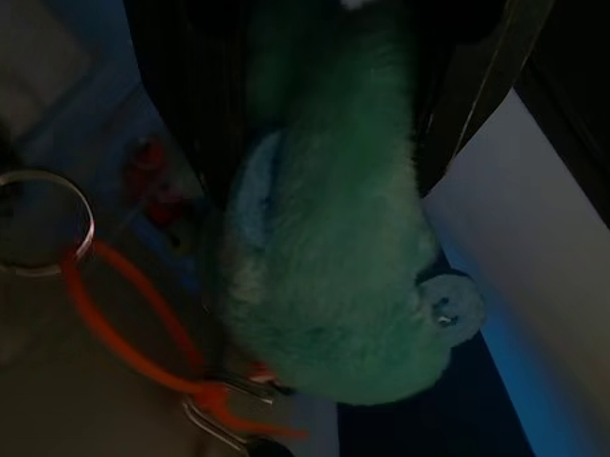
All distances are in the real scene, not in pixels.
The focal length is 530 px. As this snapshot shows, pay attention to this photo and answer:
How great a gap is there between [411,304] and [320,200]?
0.96 inches

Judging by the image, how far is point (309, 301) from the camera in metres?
0.08

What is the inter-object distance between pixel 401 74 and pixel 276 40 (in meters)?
0.02

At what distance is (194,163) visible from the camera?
0.08m

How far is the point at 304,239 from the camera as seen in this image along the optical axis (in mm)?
80

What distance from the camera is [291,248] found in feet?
0.26

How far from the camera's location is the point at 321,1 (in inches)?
3.03

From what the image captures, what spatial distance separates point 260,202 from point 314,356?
29 mm

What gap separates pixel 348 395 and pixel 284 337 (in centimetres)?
1.9

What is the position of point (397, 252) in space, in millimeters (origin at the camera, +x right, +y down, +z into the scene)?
(14, 4, 83)

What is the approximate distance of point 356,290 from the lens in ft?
0.28

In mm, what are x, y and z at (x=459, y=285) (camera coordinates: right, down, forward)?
(25, 9, 87)

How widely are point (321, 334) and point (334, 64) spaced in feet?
0.14

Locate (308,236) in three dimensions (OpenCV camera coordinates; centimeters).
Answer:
(0.0, 0.1, 8.0)

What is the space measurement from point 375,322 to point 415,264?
0.038 feet

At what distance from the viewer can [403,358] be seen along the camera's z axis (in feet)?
0.30

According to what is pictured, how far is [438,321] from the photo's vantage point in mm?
90

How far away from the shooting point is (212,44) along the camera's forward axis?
0.07 metres
